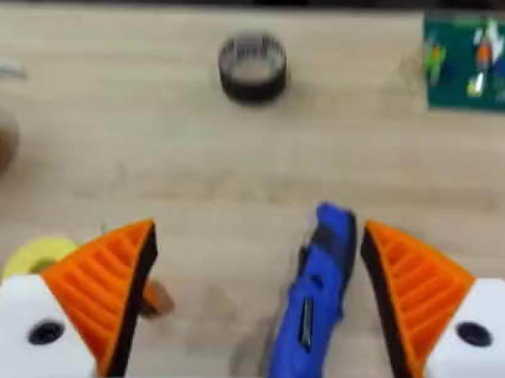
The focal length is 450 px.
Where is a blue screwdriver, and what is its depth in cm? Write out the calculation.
Location: (312, 315)
Edges: (284, 312), (334, 326)
Apparent size = √((334 - 284)² + (326 - 312)²) = 52 px
Actual size ≈ 4.9 cm
Distance from the camera = focal length × actual size / apparent size = 450 × 4.9 / 52 = 42.4 cm
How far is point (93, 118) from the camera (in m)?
0.58
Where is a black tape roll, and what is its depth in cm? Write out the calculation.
Location: (251, 62)
Edges: (218, 68), (286, 68)
Apparent size = 286 - 218 = 68 px
Actual size ≈ 8.1 cm
Distance from the camera = focal length × actual size / apparent size = 450 × 8.1 / 68 = 53.6 cm
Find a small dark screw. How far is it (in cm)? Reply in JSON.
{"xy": [47, 330], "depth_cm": 11.8}
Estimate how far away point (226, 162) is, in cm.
54.4
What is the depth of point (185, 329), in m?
0.46
